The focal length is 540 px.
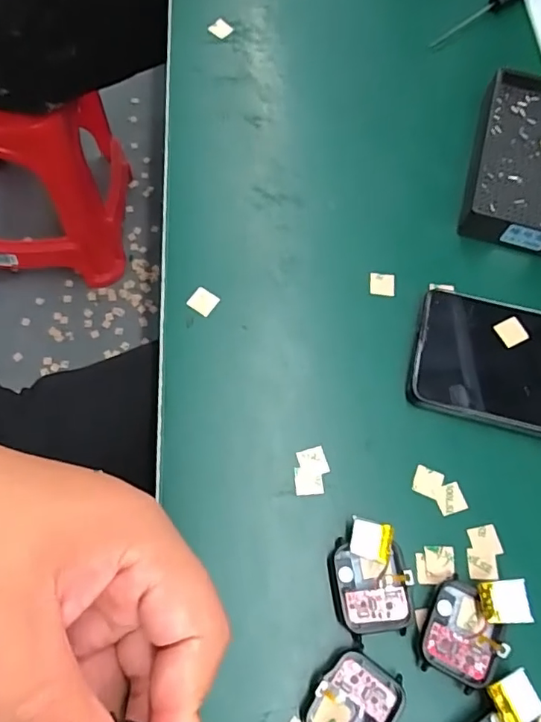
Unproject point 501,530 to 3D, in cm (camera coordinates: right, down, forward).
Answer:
(12.7, 9.3, 29.7)

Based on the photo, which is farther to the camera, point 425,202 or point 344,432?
point 425,202

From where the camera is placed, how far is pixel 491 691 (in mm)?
252

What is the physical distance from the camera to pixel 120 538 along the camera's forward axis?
161 millimetres

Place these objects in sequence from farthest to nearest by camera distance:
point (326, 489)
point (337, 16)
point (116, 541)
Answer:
point (337, 16) → point (326, 489) → point (116, 541)

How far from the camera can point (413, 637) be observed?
26.9 cm

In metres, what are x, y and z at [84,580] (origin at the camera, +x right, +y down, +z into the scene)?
(-0.056, 0.066, 0.158)

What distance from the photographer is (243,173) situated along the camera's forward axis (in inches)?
14.80

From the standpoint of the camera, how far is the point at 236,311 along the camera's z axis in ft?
1.104

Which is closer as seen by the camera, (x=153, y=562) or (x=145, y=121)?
(x=153, y=562)

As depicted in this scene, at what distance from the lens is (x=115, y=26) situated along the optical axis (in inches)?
27.14

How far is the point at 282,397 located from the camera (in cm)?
31.7

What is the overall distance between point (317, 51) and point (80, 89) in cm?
49.2

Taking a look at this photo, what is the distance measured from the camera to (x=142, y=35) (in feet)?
2.337

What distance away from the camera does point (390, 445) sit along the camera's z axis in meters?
0.311

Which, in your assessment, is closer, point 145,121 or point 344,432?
point 344,432

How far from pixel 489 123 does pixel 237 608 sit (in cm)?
36.2

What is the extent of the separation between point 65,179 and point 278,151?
0.649 m

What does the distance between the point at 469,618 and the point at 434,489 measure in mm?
67

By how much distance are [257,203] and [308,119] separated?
3.33 inches

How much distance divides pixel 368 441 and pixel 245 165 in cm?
20.8

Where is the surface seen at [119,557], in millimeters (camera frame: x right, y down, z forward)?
(-46, 60, 159)

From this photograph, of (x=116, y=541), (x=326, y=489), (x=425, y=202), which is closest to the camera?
(x=116, y=541)
